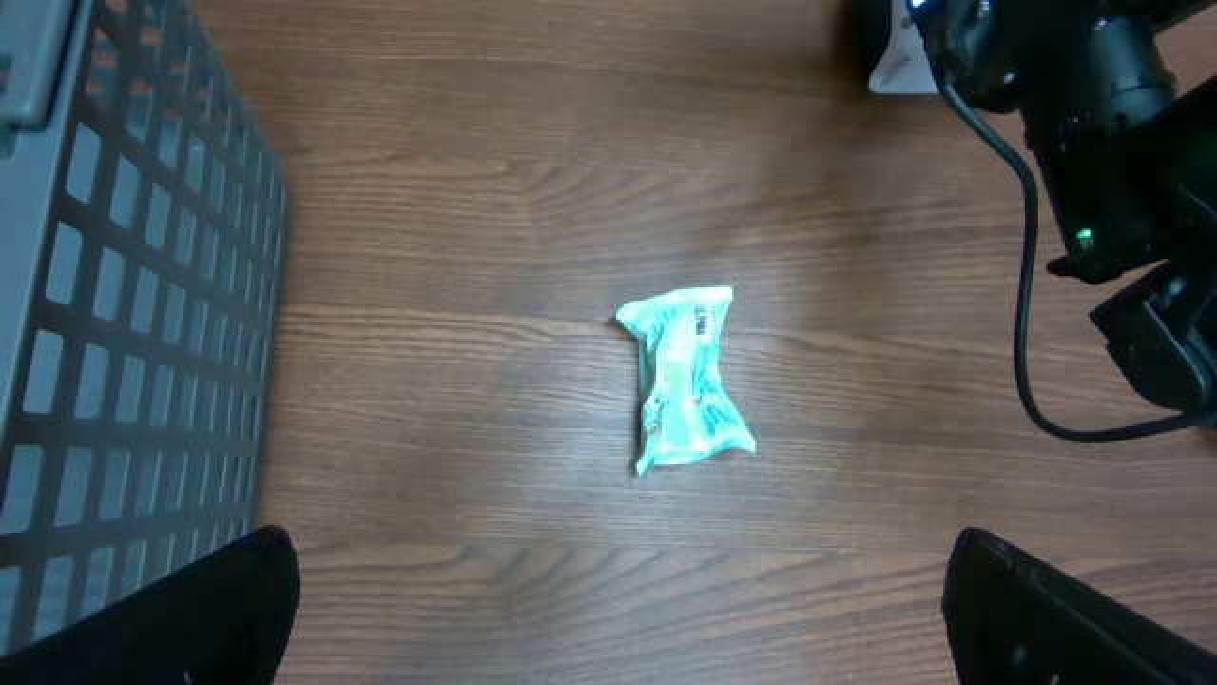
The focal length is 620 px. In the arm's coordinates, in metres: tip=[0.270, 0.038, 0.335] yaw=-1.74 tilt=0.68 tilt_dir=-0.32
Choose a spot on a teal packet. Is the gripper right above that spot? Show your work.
Teal packet: at (695, 427)
Spot straight below the gripper: (553, 499)
Error right in the picture: about 0.094 m
Error up in the picture: about 0.050 m
Picture right, in the arm's axes = (cos(yaw), sin(yaw)) = (cos(-1.74), sin(-1.74)) = (-0.168, -0.986)
Picture up, in the arm's axes = (-sin(yaw), cos(yaw)) = (0.986, -0.168)
Move = error right * picture right + error up * picture up = 0.094 * (-0.168, -0.986) + 0.050 * (0.986, -0.168) = (0.034, -0.101) m
Target = tip + move = (0.270, 0.038) + (0.034, -0.101) = (0.304, -0.063) m
Length of the move = sqrt(0.034^2 + (-0.101)^2) = 0.107 m
Lined up (within 0.02 m)? 0.107 >= 0.02, so no
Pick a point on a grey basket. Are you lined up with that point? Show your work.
Grey basket: at (141, 177)
Spot straight below the gripper: (553, 499)
Error right in the picture: about -0.172 m
Error up in the picture: about 0.129 m
Picture right, in the arm's axes = (cos(yaw), sin(yaw)) = (cos(-1.74), sin(-1.74)) = (-0.168, -0.986)
Picture up, in the arm's axes = (-sin(yaw), cos(yaw)) = (0.986, -0.168)
Move = error right * picture right + error up * picture up = -0.172 * (-0.168, -0.986) + 0.129 * (0.986, -0.168) = (0.156, 0.148) m
Target = tip + move = (0.270, 0.038) + (0.156, 0.148) = (0.426, 0.186) m
Length of the move = sqrt(0.156^2 + 0.148^2) = 0.215 m
Lined up (within 0.02 m)? 0.215 >= 0.02, so no
